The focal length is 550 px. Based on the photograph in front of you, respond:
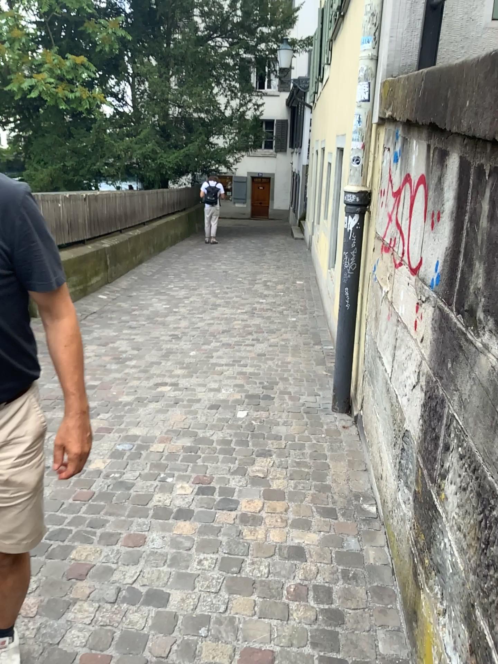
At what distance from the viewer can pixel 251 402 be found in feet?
11.8

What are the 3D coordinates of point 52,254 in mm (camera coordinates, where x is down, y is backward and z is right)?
(-152, -1189, -422)

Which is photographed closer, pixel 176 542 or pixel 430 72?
pixel 430 72

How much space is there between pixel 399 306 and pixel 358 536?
3.20 ft

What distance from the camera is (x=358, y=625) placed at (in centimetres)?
178

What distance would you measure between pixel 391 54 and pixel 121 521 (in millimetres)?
2442

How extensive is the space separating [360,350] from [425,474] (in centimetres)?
150

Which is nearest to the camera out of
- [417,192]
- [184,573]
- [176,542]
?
[417,192]

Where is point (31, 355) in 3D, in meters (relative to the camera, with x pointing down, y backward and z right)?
(0.07, -1.25, -0.49)

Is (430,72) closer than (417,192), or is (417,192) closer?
(430,72)

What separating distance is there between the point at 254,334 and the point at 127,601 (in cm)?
325

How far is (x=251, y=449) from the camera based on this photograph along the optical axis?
2994mm

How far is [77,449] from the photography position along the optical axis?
136 cm

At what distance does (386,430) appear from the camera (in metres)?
2.40

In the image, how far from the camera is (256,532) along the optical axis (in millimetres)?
2264

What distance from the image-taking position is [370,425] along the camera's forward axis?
107 inches

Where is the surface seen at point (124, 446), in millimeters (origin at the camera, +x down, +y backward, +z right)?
(662, -3008, -673)

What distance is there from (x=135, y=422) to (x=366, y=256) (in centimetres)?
165

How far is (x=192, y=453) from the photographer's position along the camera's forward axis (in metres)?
2.92

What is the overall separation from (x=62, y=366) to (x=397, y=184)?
1488mm

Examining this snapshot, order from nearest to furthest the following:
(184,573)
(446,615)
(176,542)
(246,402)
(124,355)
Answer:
1. (446,615)
2. (184,573)
3. (176,542)
4. (246,402)
5. (124,355)

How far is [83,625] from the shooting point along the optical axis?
1.77 m
